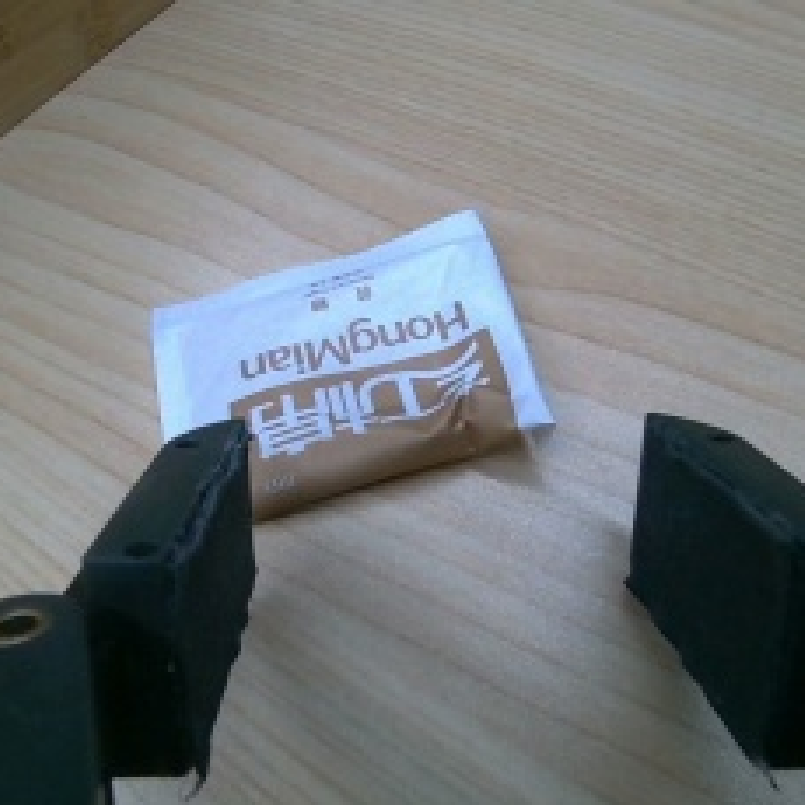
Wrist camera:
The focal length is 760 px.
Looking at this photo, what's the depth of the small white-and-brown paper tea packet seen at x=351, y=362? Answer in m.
Approximately 0.124 m.
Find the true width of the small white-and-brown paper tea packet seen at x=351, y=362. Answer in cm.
About 6.0 cm.
